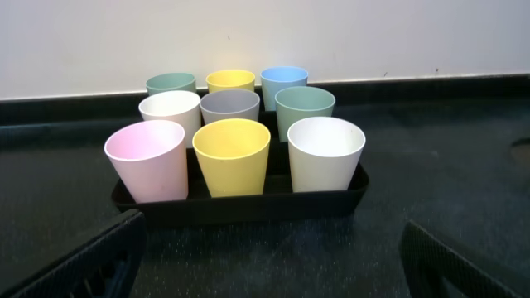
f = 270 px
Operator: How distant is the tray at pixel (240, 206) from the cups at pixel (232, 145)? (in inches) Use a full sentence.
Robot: The direct distance between the cups at pixel (232, 145) and the tray at pixel (240, 206) works out to 2.9 in.
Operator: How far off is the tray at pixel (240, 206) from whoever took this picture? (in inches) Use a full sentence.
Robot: Measured from the camera, the tray at pixel (240, 206) is 10.5 in away.
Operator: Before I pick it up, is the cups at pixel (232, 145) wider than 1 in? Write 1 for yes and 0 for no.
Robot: 1
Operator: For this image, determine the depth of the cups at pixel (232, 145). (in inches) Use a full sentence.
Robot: The cups at pixel (232, 145) are at a depth of 12.1 in.
